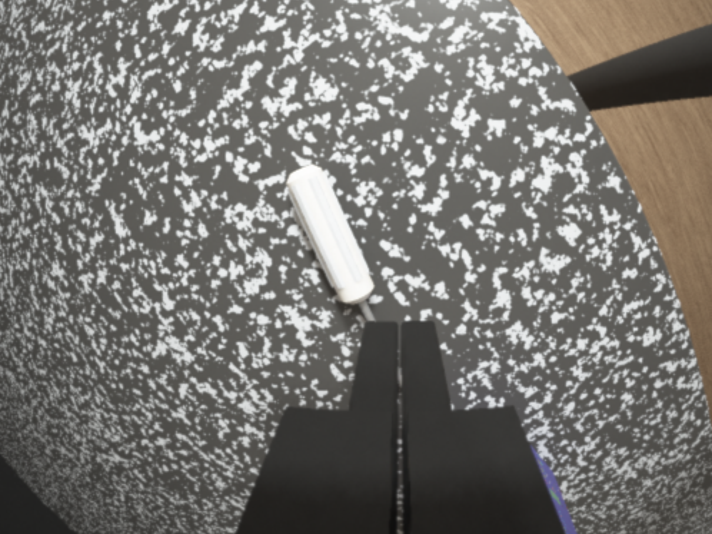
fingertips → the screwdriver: 2 inches.
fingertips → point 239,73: 5 inches.
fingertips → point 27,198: 11 inches.
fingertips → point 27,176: 11 inches.
